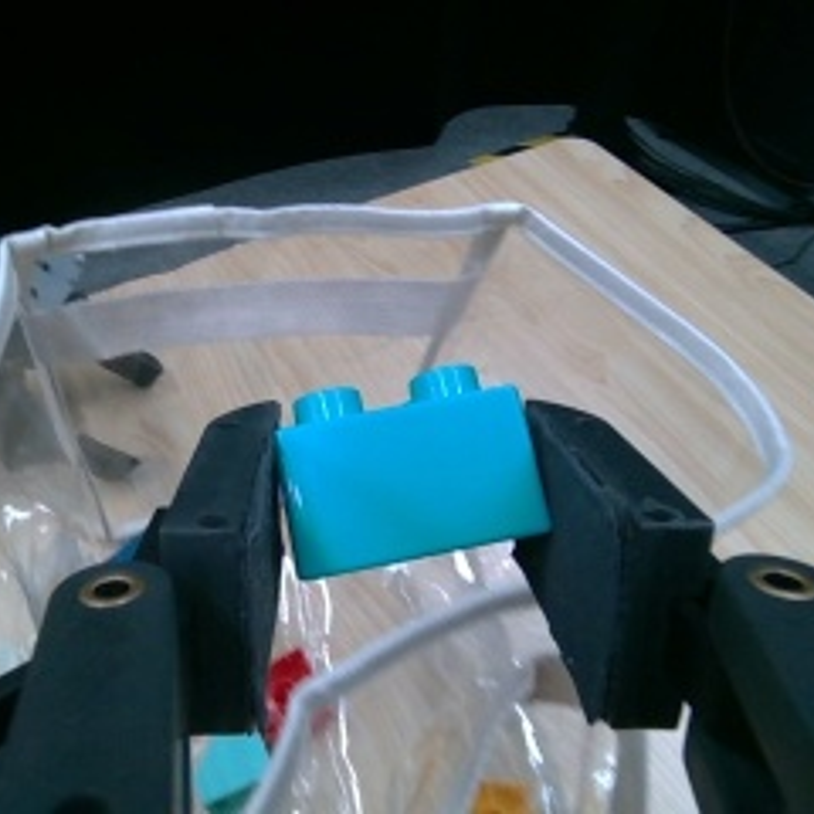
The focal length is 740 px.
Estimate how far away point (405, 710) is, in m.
0.350
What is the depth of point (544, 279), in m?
0.543
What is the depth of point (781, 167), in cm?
153.5
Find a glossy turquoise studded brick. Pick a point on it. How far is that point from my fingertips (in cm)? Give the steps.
Where the fingertips would meet: at (396, 450), depth ≈ 11.2 cm
Glossy turquoise studded brick: at (408, 476), depth ≈ 9.1 cm
Ahead = object depth - fingertip depth = 9.1 - 11.2 = -2.1 cm
Right of the fingertips ≈ 0.0 cm
Down from the fingertips ≈ 0.2 cm
Distance = sqrt(ahead^2 + right^2 + down^2) = sqrt((-2.1)^2 + 0.0^2 + 0.2^2) = 2.1 cm
